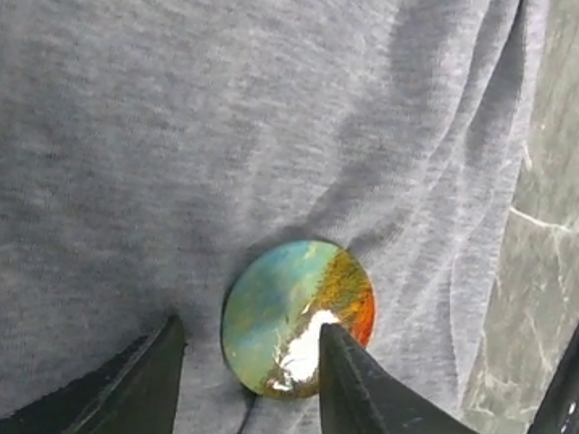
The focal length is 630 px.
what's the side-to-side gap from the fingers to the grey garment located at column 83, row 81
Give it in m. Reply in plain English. Measured sideways from the fingers, the position of the grey garment located at column 83, row 81 is 0.03 m to the left.
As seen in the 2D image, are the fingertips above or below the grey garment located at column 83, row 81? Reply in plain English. The fingertips appear below the grey garment located at column 83, row 81 in the 2D image.
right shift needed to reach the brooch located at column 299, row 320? yes
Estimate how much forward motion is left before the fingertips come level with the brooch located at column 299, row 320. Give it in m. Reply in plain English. The brooch located at column 299, row 320 lies ahead of the gripper tips, along the gripper axis, by 0.01 m.
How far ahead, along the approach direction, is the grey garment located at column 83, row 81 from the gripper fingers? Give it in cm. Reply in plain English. The forward distance from the fingertips along the gripper's pointing direction to the grey garment located at column 83, row 81 is 2 cm.
